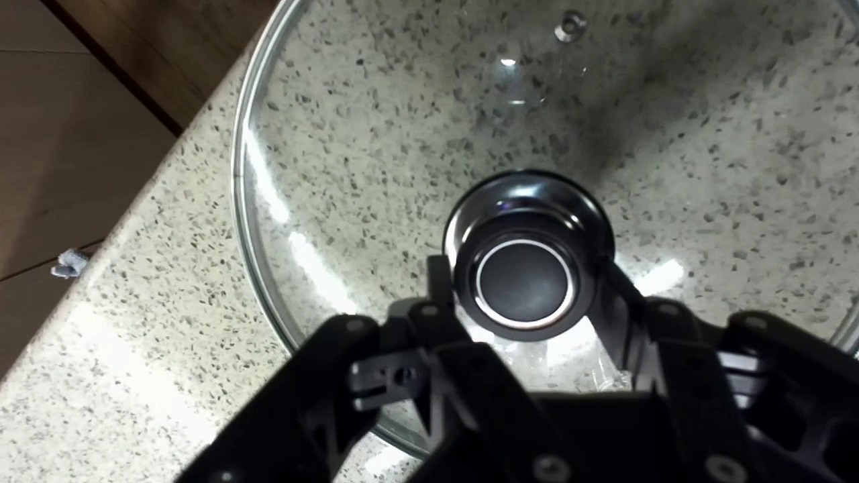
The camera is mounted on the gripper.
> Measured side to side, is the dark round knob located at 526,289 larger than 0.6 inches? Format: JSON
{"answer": true}
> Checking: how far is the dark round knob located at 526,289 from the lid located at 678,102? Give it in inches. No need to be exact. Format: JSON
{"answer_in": 4}
